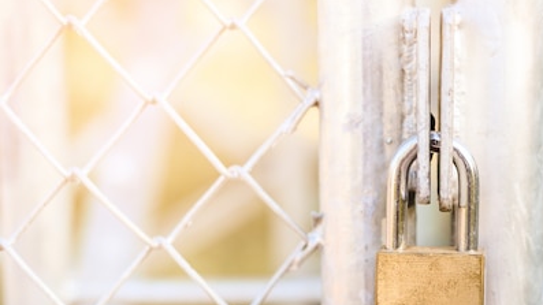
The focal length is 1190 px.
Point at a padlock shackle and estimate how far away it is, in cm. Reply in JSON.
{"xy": [464, 196], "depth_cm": 50.6}
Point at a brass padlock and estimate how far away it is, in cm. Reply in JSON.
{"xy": [431, 268], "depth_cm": 50.8}
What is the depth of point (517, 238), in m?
0.529
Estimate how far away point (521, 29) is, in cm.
51.8
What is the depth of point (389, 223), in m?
0.513
